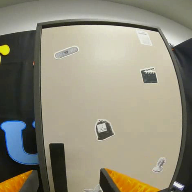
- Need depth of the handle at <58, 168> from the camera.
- Approx. 23.7cm.
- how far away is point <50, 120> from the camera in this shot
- Approx. 26.0cm.
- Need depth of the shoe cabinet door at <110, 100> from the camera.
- Approx. 28.2cm.
